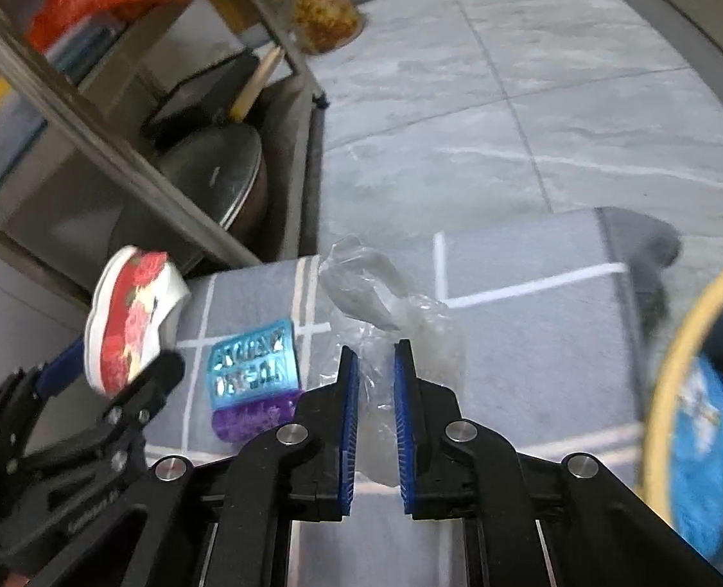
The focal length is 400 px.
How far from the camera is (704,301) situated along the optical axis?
0.180 meters

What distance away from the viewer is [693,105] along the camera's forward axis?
0.481 meters

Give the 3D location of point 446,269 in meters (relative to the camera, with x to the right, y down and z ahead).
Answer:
(0.067, -0.019, 0.307)

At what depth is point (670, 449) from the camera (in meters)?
0.160

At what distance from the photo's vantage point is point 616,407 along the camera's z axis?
0.211m

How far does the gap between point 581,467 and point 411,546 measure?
8.64 inches

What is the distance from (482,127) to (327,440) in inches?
27.77

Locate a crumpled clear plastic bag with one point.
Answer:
(377,304)

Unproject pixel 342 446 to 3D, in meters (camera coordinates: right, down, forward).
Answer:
(-0.004, 0.033, 0.082)

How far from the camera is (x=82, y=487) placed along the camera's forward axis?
0.104 m

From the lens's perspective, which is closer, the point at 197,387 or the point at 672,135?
the point at 197,387

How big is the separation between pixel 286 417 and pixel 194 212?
0.237 metres

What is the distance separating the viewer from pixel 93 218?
65.0 cm

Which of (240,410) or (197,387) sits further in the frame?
(197,387)

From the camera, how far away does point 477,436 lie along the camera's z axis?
0.077 metres

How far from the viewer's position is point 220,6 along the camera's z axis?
107.3 centimetres

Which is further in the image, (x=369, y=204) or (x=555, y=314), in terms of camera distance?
(x=369, y=204)

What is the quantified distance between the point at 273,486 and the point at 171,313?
0.447ft
